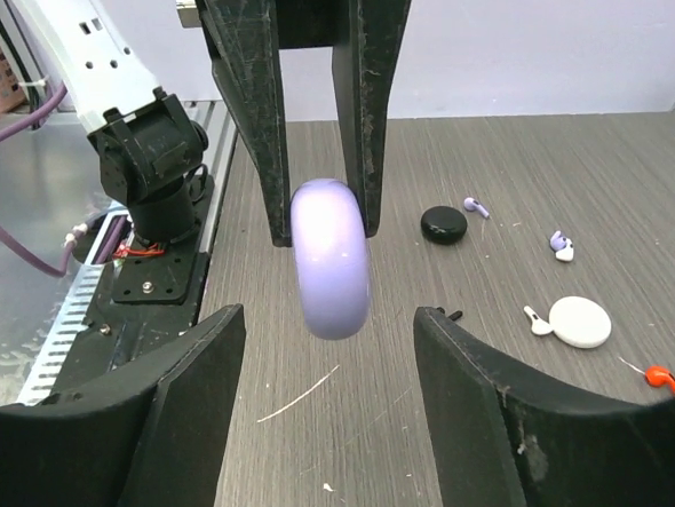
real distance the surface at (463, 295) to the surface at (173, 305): 274 millimetres
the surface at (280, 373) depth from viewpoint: 370 millimetres
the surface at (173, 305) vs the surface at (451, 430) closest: the surface at (451, 430)
